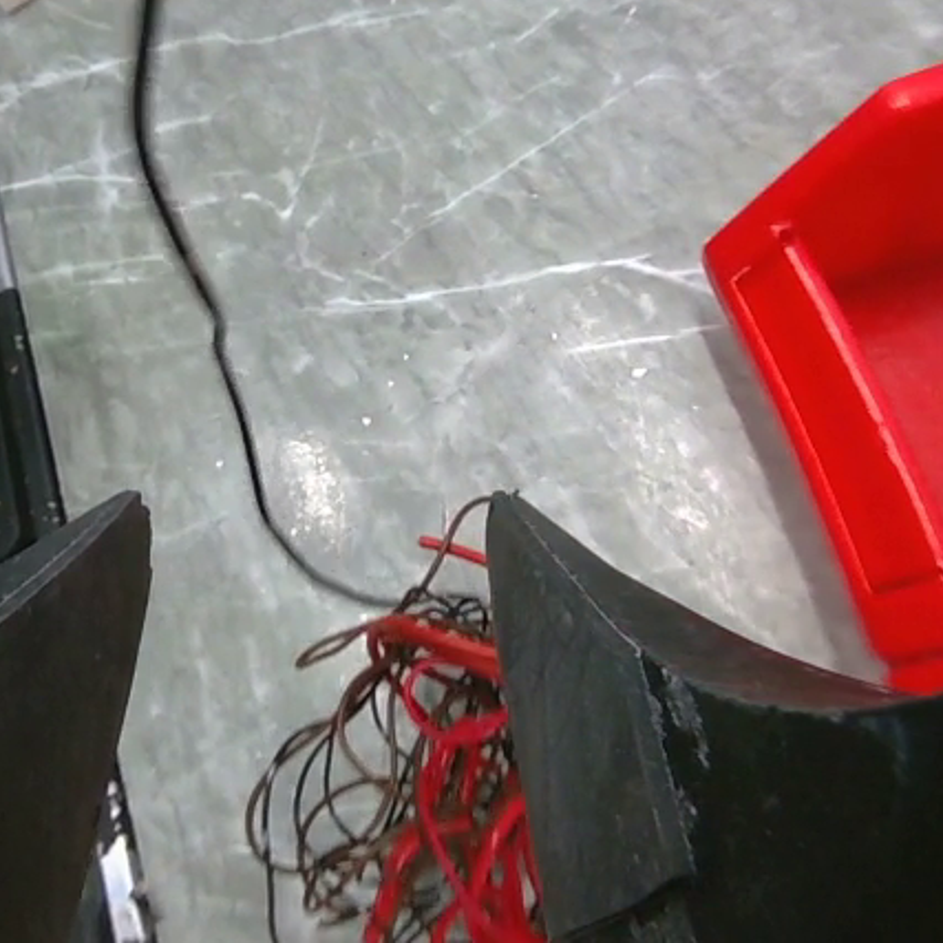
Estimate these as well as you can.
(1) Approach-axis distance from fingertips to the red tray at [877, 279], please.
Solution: 114 millimeters
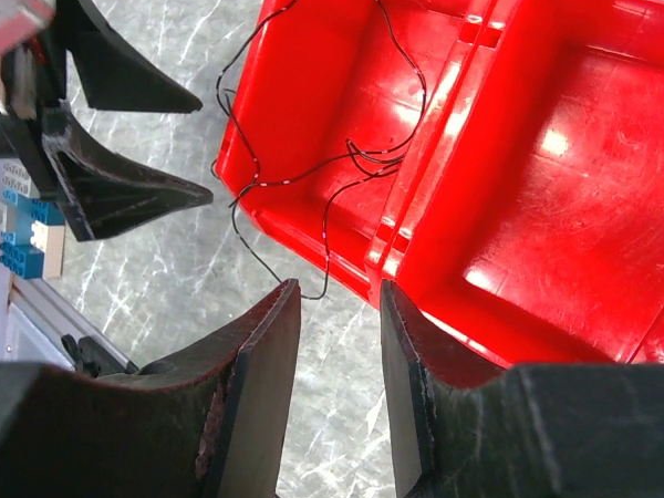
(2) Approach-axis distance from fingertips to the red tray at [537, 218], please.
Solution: 75 millimeters
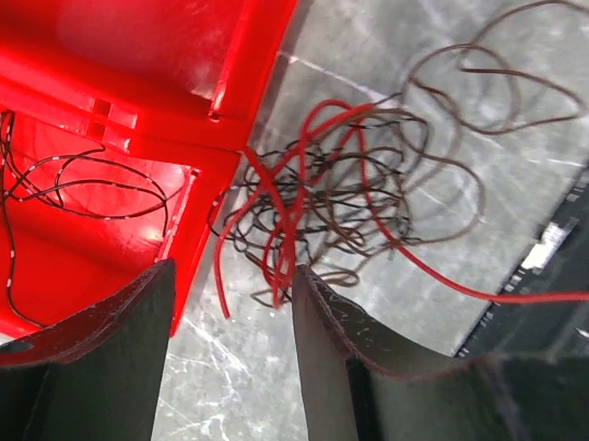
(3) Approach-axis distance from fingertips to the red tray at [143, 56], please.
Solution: 141 millimeters
